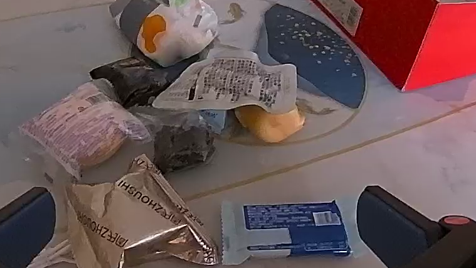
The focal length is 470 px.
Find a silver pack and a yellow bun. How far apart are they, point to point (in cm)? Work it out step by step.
Silver pack: at (137, 227), depth ≈ 26.7 cm
Yellow bun: at (269, 125), depth ≈ 35.9 cm
Difference in the image plane ≈ 10.4 cm
Depth difference = 35.9 - 26.7 = 9.2 cm
Total distance = sqrt(difference in the image plane^2 + depth difference^2) = sqrt(10.4^2 + 9.2^2) = 13.9 cm
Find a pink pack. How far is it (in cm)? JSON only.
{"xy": [79, 132], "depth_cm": 32.0}
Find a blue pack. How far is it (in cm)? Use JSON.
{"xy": [285, 230], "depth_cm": 30.2}
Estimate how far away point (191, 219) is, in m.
0.302
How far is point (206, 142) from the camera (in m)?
0.344
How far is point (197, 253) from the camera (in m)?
0.286
